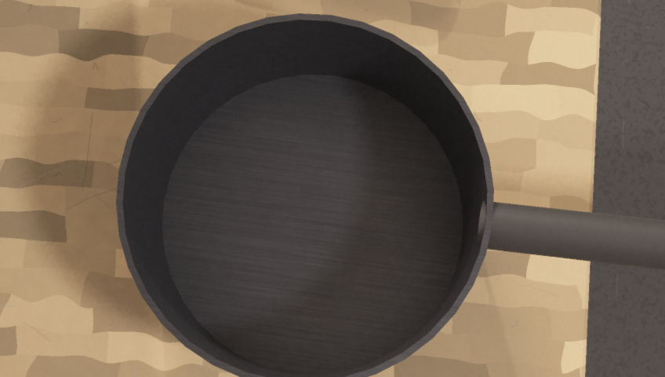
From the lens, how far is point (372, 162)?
23.98 inches

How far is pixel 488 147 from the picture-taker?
61.3cm

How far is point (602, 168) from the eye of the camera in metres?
1.23

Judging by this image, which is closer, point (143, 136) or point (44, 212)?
point (143, 136)

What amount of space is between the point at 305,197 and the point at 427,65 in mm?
119

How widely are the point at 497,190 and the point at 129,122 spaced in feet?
0.66

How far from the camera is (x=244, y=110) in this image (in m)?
0.61

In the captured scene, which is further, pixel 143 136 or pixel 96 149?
pixel 96 149

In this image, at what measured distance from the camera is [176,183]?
61.0 centimetres

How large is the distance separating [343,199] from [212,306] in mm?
89

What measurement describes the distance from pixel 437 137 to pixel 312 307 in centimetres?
11.1

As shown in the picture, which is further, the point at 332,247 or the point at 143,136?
the point at 332,247

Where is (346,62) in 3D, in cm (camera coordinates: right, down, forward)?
(0.7, -6.4, 58.6)

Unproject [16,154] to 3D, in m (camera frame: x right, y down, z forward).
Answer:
(-0.170, -0.018, 0.618)

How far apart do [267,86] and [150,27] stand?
74 millimetres

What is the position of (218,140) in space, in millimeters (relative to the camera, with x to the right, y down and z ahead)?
(-61, -25, 613)

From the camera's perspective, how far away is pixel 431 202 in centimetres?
60.5

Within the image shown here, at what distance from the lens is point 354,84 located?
2.020 ft

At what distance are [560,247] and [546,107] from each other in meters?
0.13

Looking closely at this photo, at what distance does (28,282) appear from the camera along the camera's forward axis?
607 millimetres

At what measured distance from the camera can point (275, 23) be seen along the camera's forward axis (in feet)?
1.73
